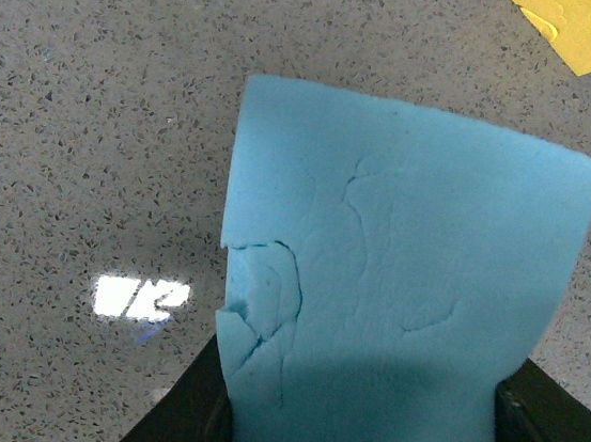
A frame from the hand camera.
The depth of the spot at pixel (398, 314) is 0.07 meters.
A string stretched from the spot at pixel (490, 57) to the spot at pixel (79, 340) would measure 0.24 meters.
Relative to the camera, the spot at pixel (420, 255) sits at a depth of 0.07 meters.
